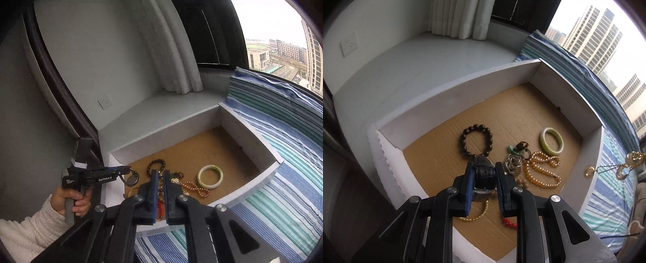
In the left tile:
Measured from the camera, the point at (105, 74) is 76.0 cm away.
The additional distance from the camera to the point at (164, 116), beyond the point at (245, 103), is 19.2 cm.
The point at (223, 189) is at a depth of 30.0 cm.
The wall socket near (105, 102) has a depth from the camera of 86.3 cm.
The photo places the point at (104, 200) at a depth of 29.6 cm.
